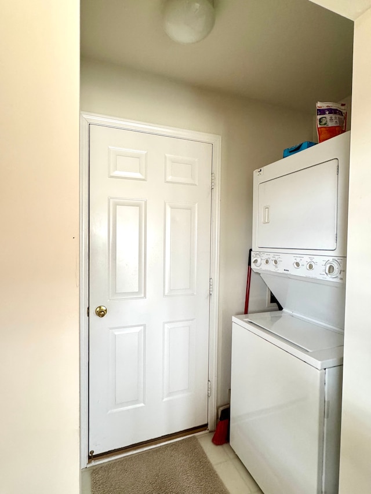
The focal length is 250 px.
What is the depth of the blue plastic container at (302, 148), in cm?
145.6
